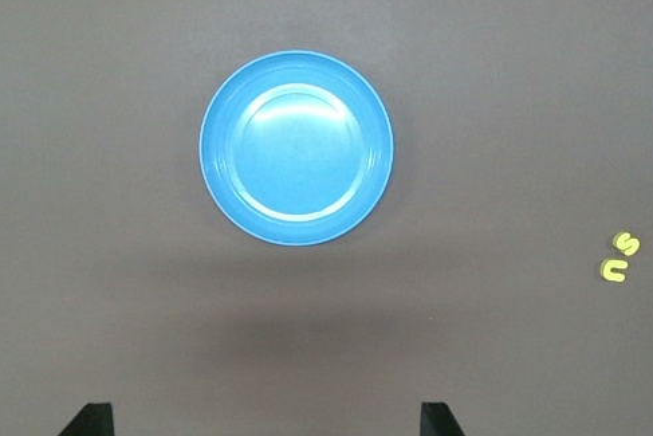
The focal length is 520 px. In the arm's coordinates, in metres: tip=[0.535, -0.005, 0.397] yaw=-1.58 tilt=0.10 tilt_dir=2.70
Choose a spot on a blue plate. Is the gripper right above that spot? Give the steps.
Blue plate: pixel (295, 137)
Going straight down, the gripper lands at: (307, 210)
Error right in the image: about -0.012 m
Error up in the image: about 0.076 m
Image right, in the arm's axes = (cos(yaw), sin(yaw)) = (cos(-1.58), sin(-1.58)) = (-0.009, -1.000)
Image up, in the arm's axes = (-sin(yaw), cos(yaw)) = (1.000, -0.009)
Move = error right * image right + error up * image up = -0.012 * (-0.009, -1.000) + 0.076 * (1.000, -0.009) = (0.076, 0.011) m
New position = tip + move = (0.535, -0.005) + (0.076, 0.011) = (0.611, 0.006) m
Distance to move = sqrt(0.076^2 + 0.011^2) = 0.077 m
Lined up (within 0.02 m)? 0.077 >= 0.02, so no
